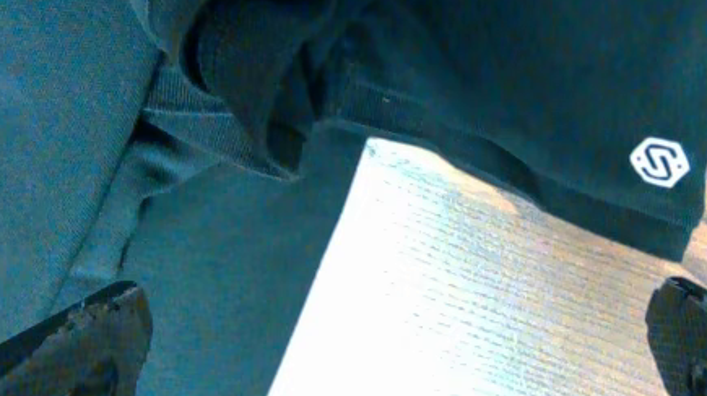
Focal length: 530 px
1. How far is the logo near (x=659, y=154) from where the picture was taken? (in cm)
19 cm
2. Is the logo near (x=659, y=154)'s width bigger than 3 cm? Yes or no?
no
